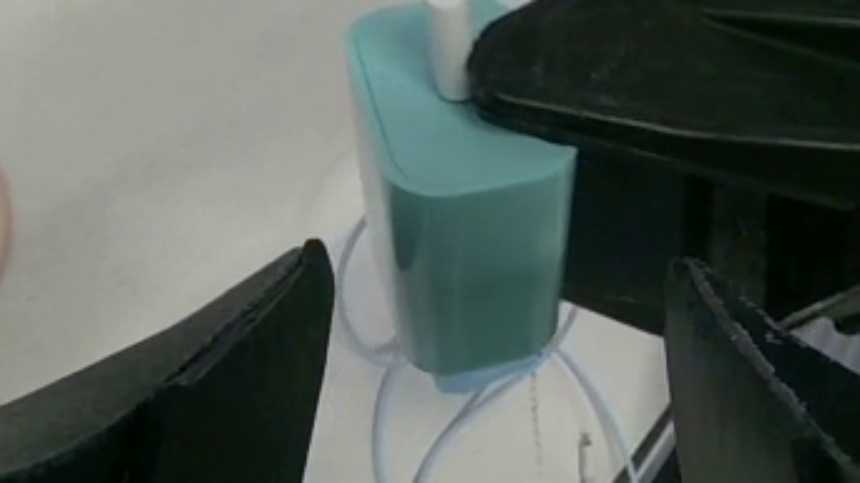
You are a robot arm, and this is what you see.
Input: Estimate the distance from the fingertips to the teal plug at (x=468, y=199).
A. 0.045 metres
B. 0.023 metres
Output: B
